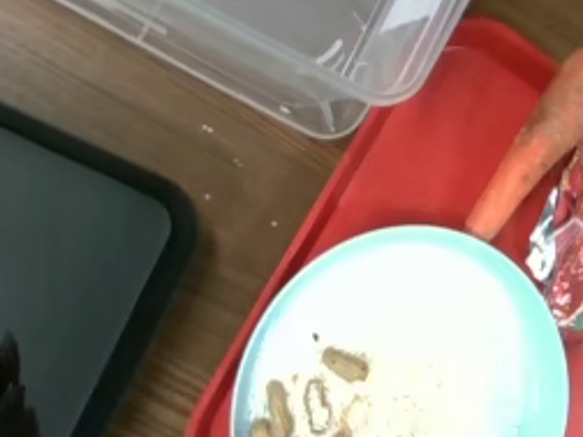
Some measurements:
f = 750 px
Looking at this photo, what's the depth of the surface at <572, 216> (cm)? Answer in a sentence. From where the picture was taken, the surface at <572, 216> is about 41.6 cm away.
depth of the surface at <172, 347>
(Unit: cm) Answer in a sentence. The z-distance from the camera to the surface at <172, 347> is 38.5 cm.
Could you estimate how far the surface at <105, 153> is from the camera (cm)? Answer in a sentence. From where the picture was taken, the surface at <105, 153> is about 37.1 cm away.
